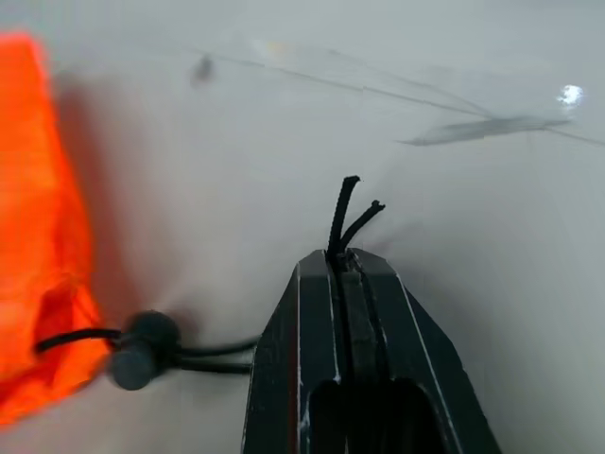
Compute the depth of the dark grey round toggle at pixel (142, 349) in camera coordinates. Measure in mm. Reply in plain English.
Looks like 97 mm.
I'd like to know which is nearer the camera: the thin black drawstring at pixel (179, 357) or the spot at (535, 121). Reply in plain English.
Should be the thin black drawstring at pixel (179, 357).
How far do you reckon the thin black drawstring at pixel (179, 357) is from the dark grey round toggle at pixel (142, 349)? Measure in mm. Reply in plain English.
Looks like 10 mm.
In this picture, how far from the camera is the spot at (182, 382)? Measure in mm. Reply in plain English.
About 104 mm from the camera.
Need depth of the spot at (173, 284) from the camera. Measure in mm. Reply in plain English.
It's 117 mm away.
